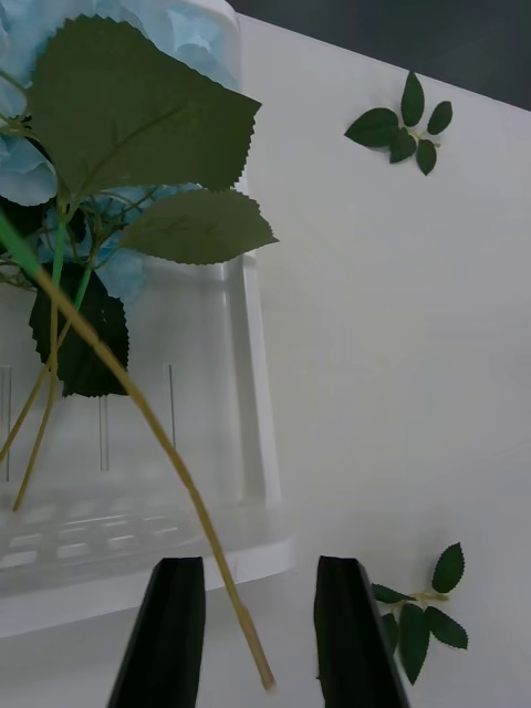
real distance the spot at pixel x=445, y=177 to the spot at pixel x=397, y=264 - 0.166m
the spot at pixel x=397, y=264 distance from viewpoint - 0.472m
the spot at pixel x=224, y=433 or the spot at pixel x=342, y=173 farther away - the spot at pixel x=342, y=173
foreground pick, the spot at pixel x=470, y=611 vs the spot at pixel x=360, y=92 - the spot at pixel x=470, y=611
the spot at pixel x=445, y=177 distance from lens - 0.543m
distance from camera to the spot at pixel x=283, y=61 - 0.478m
